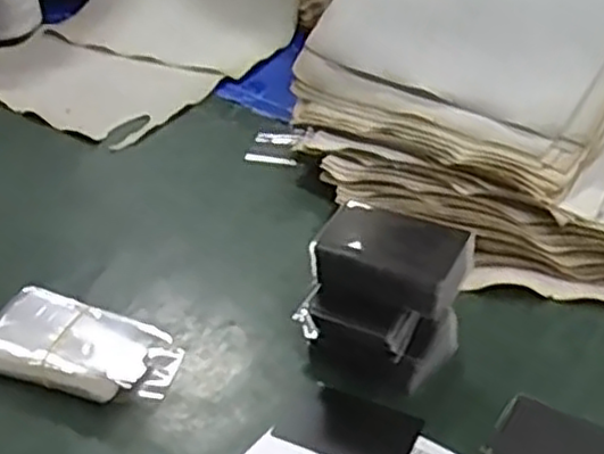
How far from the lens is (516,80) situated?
2.476 feet

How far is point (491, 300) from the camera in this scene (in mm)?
601

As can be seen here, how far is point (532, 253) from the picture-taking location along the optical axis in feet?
2.058

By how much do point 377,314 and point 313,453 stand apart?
9.6 cm

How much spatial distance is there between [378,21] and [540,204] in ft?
0.782

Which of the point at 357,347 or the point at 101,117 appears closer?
the point at 357,347

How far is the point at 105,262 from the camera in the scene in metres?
0.643

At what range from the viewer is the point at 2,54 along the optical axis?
0.977 meters

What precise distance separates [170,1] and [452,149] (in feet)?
1.763

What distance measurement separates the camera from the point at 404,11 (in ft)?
2.484

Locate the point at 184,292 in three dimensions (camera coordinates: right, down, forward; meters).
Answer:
(-0.089, 0.050, 0.610)

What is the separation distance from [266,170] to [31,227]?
222 millimetres

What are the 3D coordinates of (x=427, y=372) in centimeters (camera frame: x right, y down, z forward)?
(8.2, 9.6, 53.9)

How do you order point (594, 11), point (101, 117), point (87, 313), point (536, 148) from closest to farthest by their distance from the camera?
point (87, 313)
point (536, 148)
point (594, 11)
point (101, 117)

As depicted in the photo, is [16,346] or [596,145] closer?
[16,346]

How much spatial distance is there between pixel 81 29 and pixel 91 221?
0.429 meters

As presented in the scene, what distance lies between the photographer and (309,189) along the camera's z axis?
722mm

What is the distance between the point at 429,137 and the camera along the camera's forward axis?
0.694 meters

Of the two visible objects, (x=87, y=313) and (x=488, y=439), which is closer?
(x=488, y=439)

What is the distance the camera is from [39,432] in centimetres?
50.6

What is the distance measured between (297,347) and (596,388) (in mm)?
195

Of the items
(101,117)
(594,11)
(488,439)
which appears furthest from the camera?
(101,117)

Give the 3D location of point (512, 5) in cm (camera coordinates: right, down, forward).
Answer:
(18.4, -19.3, 75.5)
